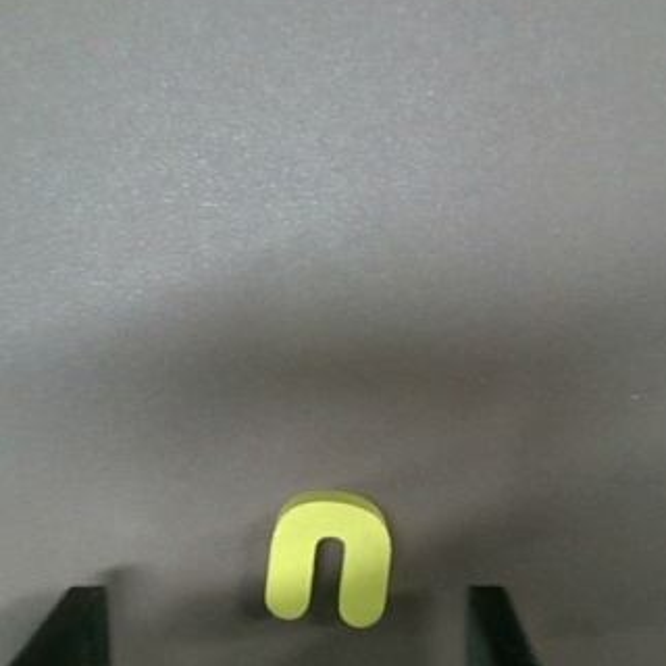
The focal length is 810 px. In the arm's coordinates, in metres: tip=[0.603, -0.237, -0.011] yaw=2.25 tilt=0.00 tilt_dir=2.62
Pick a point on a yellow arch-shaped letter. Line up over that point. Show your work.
Yellow arch-shaped letter: pixel (331, 523)
Where the gripper would land: (286, 618)
Offset right in the image ≈ 0.010 m
Offset up in the image ≈ 0.023 m
Image right, in the arm's axes = (cos(yaw), sin(yaw)) = (cos(2.25), sin(2.25)) = (-0.628, 0.778)
Image up, in the arm's axes = (-sin(yaw), cos(yaw)) = (-0.778, -0.628)
Move = offset right × image right + offset up × image up = 0.010 × (-0.628, 0.778) + 0.023 × (-0.778, -0.628) = (-0.024, -0.007) m
Target = tip + move = (0.603, -0.237) + (-0.024, -0.007) = (0.579, -0.244) m
Distance to move = √((-0.024)² + (-0.007)²) = 0.025 m
Lined up before moving (within 0.02 m)? 0.025 ≥ 0.02, so no
